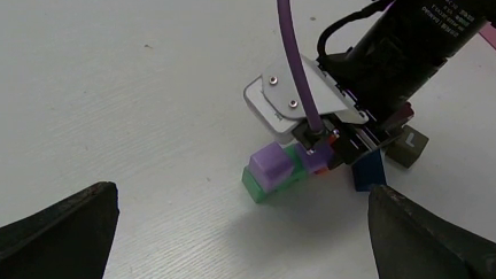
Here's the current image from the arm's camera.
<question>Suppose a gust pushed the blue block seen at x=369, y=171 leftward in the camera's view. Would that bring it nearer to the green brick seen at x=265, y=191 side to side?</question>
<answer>yes</answer>
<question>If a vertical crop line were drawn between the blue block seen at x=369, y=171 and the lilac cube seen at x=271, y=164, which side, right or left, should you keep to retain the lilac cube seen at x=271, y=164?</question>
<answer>left</answer>
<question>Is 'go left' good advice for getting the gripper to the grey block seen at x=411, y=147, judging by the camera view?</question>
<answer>no</answer>
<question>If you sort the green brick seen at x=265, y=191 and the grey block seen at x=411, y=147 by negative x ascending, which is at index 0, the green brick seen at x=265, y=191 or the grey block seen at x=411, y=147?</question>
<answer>the grey block</answer>
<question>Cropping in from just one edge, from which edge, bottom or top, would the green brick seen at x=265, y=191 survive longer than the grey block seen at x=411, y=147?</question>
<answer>top</answer>
